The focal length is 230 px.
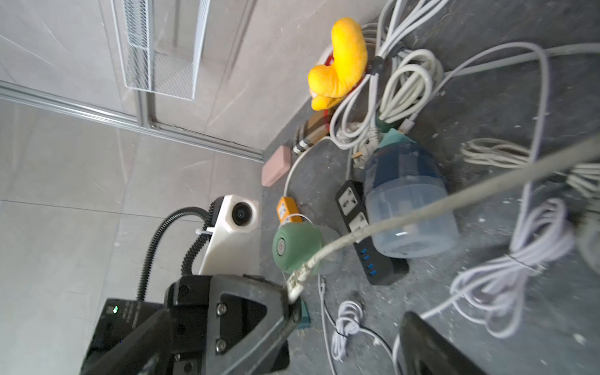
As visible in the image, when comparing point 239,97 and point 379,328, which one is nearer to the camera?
point 379,328

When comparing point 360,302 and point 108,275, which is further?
point 108,275

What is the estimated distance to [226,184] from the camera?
855 mm

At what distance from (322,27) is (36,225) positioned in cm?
84.5

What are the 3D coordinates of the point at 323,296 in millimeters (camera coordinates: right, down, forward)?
(44, 200, 454)

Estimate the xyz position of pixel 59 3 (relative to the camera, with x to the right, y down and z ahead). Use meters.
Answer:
(-0.473, -0.337, 0.431)

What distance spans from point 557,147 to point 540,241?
83mm

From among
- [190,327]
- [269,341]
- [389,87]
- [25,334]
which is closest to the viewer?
[269,341]

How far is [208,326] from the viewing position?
0.542ft

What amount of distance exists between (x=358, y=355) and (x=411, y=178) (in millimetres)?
281

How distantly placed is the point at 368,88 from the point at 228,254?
1.250 ft

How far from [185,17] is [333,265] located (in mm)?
548

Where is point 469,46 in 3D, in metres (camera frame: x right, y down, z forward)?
(0.204, -0.159, 0.291)

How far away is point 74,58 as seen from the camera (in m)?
0.538

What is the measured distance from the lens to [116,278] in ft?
2.027

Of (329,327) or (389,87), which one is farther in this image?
(329,327)

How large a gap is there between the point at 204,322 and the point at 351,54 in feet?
1.112

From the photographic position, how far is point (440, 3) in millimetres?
324

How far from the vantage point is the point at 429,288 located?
0.947ft

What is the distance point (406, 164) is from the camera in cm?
25.4

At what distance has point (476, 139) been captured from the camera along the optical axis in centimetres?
27.0

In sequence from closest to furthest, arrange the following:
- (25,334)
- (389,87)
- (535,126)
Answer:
(535,126) → (389,87) → (25,334)

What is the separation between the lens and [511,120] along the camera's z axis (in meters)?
0.246
